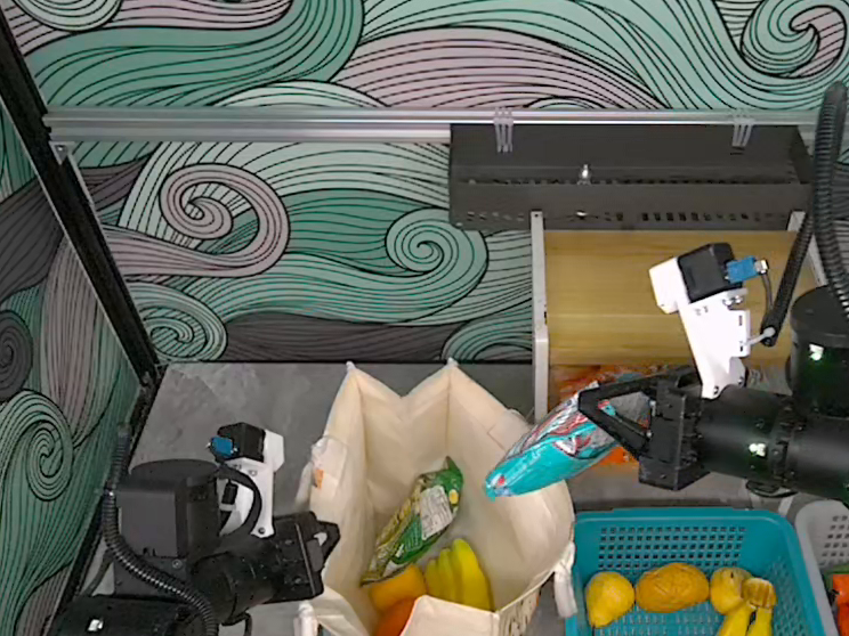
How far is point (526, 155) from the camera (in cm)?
97.3
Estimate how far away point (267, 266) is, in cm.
114.9
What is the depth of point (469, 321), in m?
1.219
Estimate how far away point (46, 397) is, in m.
1.020
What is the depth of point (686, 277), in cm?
51.4
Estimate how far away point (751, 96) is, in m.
0.961
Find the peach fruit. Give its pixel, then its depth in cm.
(409, 584), 93.2 cm
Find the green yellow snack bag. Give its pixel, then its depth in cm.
(427, 511), 94.4 cm
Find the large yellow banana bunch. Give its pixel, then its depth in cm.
(458, 573), 92.5 cm
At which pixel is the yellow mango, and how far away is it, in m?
(670, 587), 0.939 m
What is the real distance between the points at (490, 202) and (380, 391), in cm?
24.8
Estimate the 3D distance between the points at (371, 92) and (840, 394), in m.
0.727
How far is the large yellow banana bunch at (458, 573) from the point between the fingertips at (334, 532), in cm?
20.9
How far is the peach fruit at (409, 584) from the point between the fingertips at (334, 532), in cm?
19.9
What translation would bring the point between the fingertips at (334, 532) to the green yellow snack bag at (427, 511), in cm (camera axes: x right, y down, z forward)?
6.7, -0.2, 18.8
